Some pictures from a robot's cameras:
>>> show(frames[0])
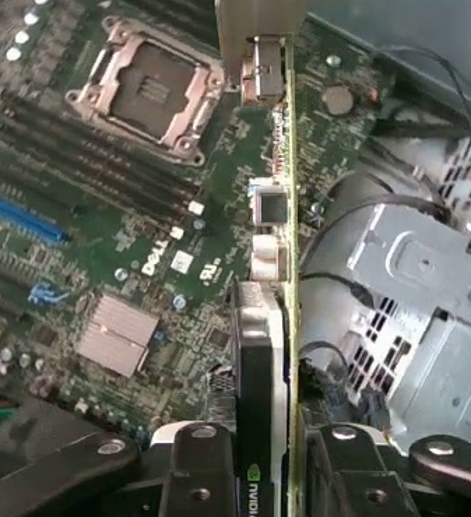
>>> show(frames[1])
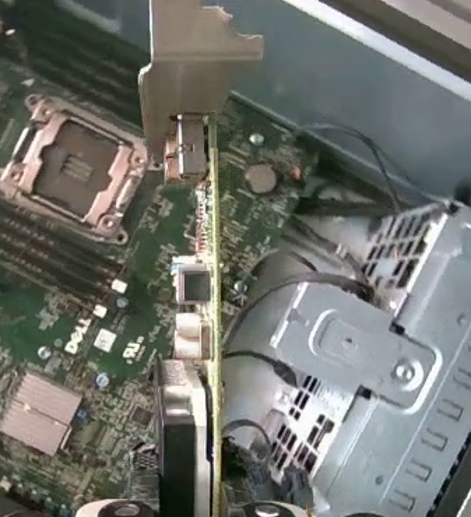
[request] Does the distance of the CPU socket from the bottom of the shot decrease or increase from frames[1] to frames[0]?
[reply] Increase
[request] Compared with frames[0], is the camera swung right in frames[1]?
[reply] Yes
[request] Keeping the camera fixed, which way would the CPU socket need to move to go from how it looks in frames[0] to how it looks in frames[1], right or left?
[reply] Left
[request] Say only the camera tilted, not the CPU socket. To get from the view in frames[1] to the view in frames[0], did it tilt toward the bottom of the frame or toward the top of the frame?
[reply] Toward the bottom of the frame
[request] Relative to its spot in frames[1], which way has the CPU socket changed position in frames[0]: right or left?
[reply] Right
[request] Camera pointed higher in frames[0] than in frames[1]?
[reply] No
